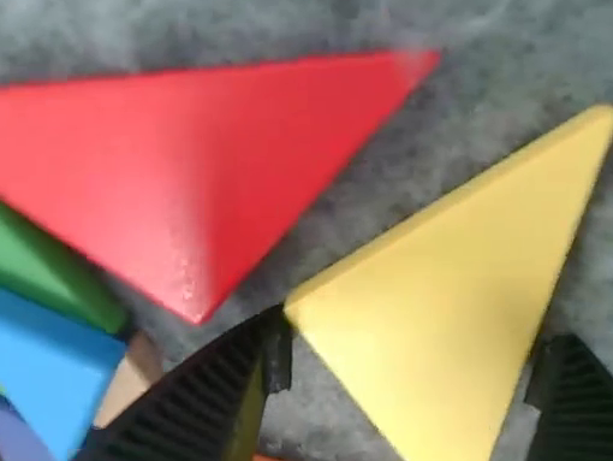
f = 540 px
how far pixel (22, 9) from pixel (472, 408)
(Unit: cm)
11.7
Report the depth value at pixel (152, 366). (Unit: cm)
12.3
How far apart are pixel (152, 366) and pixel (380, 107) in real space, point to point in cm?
7.6
